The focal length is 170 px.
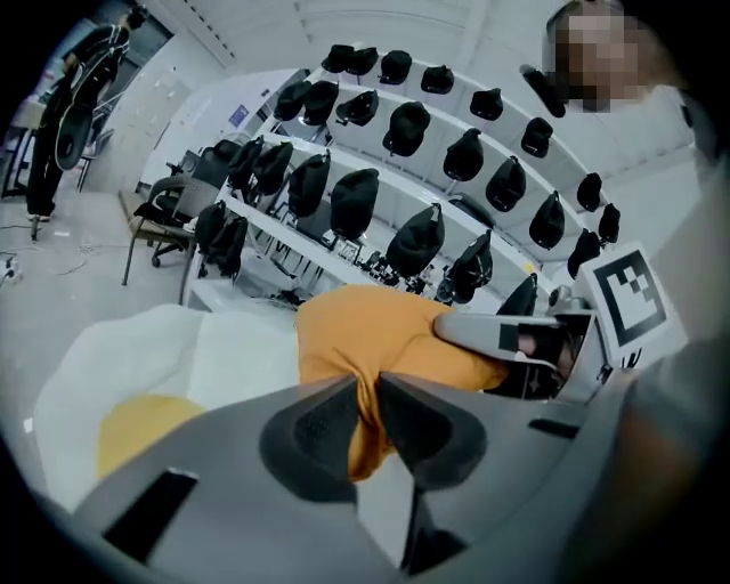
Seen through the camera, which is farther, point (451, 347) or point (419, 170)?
point (419, 170)

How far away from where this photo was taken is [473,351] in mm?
130

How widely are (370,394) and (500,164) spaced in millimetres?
970

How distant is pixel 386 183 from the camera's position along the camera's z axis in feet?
1.798

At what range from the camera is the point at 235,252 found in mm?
598

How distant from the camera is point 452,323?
0.401ft

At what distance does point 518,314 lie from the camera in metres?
0.454

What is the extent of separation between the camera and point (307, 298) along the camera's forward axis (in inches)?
47.79

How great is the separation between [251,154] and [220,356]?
0.793m

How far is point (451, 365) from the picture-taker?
124mm

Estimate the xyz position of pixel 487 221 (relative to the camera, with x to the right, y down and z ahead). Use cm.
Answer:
(59.3, -33.9, 70.2)

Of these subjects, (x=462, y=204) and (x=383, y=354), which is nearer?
(x=383, y=354)

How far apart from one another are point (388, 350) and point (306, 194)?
23.35 inches

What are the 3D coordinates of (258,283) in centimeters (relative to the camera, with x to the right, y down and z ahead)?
(-62.1, -4.5, 89.9)

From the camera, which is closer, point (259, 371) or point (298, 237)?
point (259, 371)

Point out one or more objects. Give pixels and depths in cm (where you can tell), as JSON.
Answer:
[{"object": "orange cloth", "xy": [376, 330], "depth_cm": 13.0}, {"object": "blue sign", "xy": [237, 114]}]

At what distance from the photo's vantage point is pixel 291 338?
0.542 meters

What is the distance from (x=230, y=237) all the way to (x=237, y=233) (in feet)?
0.139
